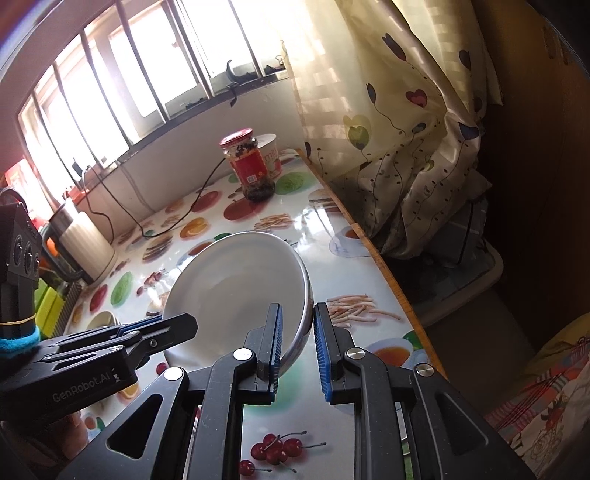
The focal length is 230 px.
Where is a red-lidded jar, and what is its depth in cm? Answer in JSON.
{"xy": [240, 147], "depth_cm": 35.4}
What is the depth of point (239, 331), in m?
0.152
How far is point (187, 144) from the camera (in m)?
0.525
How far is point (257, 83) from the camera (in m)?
0.468
